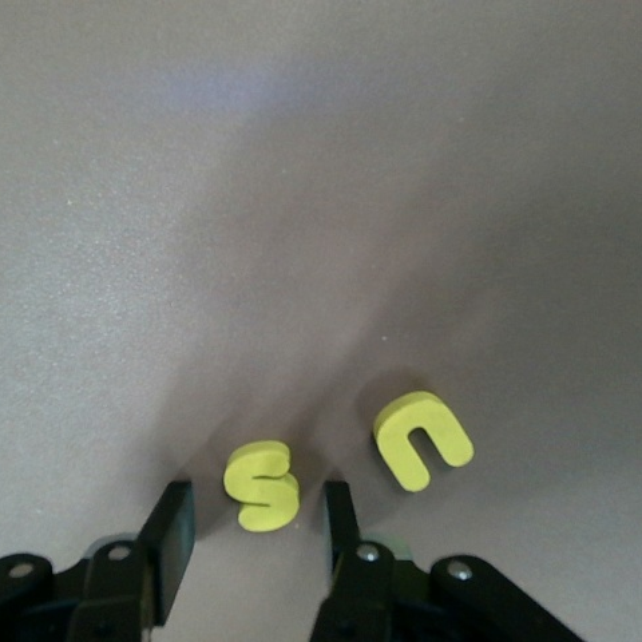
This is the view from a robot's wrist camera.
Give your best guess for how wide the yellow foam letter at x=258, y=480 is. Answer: ~19 mm.
